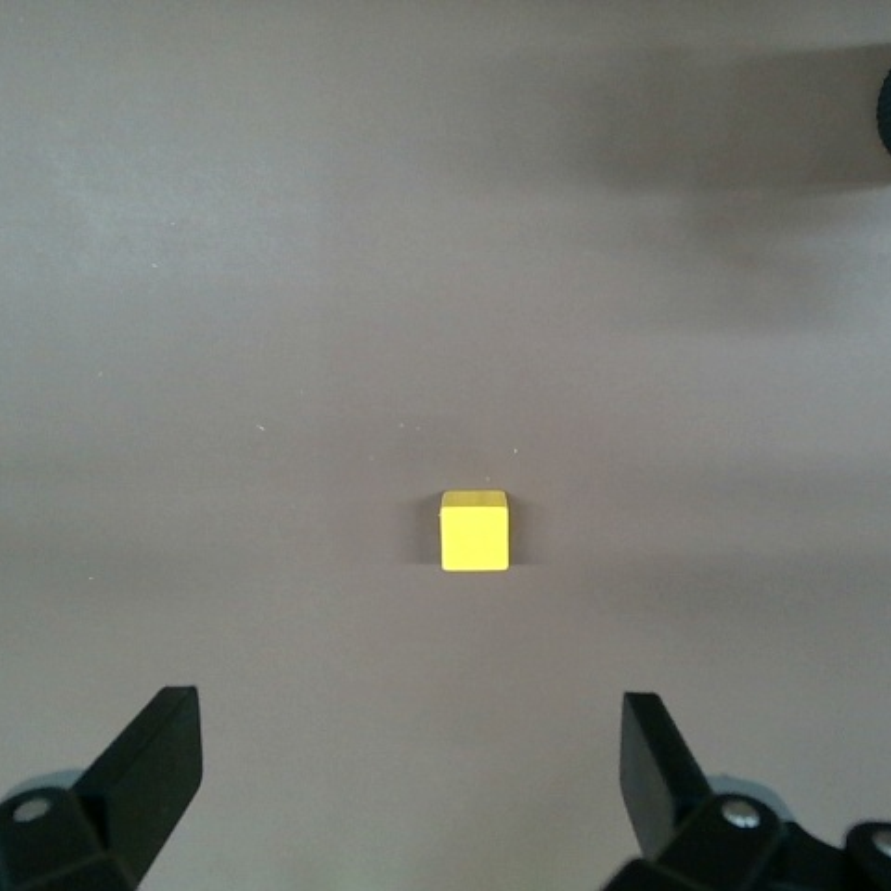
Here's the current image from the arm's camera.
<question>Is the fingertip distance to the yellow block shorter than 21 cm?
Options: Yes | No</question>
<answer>No</answer>
